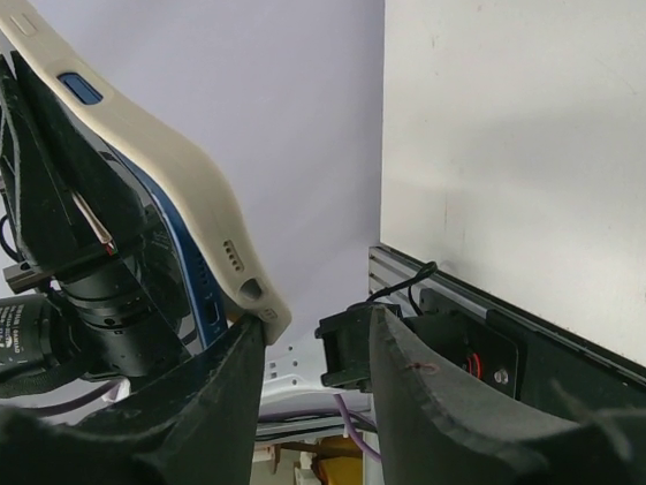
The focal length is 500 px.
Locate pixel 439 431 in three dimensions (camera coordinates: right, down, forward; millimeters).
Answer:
(15, 24, 62)

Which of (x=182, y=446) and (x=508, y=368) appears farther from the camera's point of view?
(x=508, y=368)

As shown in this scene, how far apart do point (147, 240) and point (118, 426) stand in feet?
0.59

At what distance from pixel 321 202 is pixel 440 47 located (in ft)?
0.95

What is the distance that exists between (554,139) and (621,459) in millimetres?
379

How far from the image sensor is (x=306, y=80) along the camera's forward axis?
2.324ft

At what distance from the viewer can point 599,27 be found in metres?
0.32

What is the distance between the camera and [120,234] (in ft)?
0.73

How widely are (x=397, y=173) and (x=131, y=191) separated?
486 millimetres

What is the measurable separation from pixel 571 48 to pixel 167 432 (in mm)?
382

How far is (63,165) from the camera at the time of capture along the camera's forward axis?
0.20 meters

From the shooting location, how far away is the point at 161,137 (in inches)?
4.95

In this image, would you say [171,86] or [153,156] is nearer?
[153,156]

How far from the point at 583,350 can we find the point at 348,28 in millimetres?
544

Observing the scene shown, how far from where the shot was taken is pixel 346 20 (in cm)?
70.3

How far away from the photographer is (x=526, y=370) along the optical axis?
40.7cm

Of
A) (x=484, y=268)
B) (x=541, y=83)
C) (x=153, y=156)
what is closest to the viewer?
(x=153, y=156)

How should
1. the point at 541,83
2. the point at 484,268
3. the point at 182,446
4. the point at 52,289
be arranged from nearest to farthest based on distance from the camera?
the point at 182,446, the point at 52,289, the point at 541,83, the point at 484,268

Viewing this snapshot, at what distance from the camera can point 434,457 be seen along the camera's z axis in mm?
65

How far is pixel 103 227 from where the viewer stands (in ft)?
0.71

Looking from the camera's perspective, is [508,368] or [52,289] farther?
[508,368]

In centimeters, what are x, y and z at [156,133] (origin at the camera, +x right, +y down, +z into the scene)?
(-4.2, -2.8, 12.6)

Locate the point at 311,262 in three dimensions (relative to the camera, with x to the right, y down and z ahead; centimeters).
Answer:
(-1.8, 3.0, 76.3)
